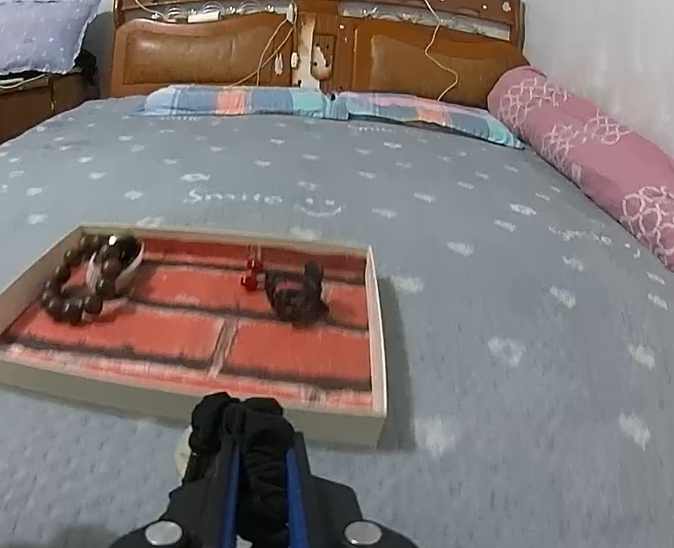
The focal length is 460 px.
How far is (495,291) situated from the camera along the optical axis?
19.43 inches

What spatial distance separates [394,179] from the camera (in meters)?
0.857

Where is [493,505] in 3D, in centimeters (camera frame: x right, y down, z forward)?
(10.3, 13.9, 24.7)

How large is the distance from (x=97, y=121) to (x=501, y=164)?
117.7 cm

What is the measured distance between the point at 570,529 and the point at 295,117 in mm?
1324

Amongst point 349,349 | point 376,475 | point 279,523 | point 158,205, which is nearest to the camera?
point 279,523

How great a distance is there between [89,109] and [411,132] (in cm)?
113.2

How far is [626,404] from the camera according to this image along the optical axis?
1.122ft

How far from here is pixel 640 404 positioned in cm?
34.2

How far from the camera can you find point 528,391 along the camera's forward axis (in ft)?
1.135

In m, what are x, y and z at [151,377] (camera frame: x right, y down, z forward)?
(-0.135, 0.075, 0.308)

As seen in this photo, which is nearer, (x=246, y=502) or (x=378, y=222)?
(x=246, y=502)

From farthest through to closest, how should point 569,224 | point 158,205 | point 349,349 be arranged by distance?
point 569,224
point 158,205
point 349,349

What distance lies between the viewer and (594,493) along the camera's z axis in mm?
256

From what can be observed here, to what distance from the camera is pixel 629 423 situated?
321mm

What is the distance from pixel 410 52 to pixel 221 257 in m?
1.564

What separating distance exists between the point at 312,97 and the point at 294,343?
1236 mm

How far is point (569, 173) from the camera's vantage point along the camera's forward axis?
1.110 m

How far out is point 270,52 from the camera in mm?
1664

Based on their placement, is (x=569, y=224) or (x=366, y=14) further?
(x=366, y=14)

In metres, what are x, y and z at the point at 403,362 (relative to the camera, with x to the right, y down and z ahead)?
(0.055, 0.071, 0.367)

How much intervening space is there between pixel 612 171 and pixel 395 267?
0.768 metres

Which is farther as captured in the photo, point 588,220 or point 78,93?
point 78,93
